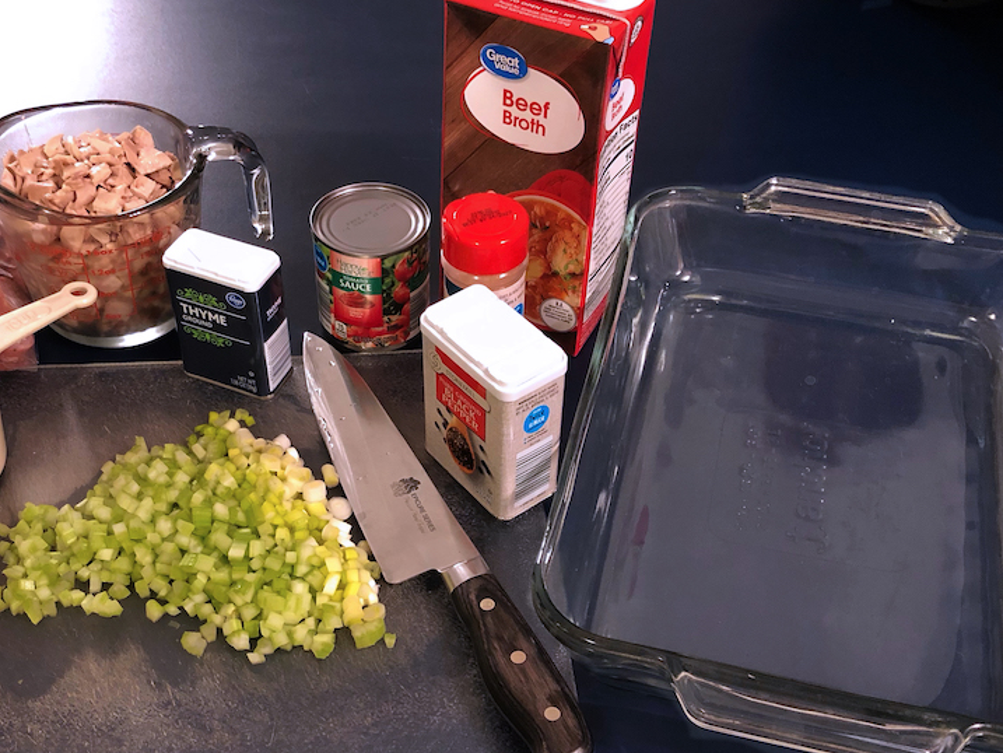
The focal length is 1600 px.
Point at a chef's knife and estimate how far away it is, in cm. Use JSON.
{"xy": [449, 552], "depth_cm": 84.6}
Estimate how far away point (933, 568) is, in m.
0.869
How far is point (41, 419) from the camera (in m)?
0.944
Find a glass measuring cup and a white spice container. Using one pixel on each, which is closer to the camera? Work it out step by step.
Glass measuring cup: at (116, 234), depth: about 92.7 cm
White spice container: at (491, 399), depth: about 82.0 cm
Compare the depths: 82.0 < 92.7
Closer to the camera: white spice container
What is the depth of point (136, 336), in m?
0.986
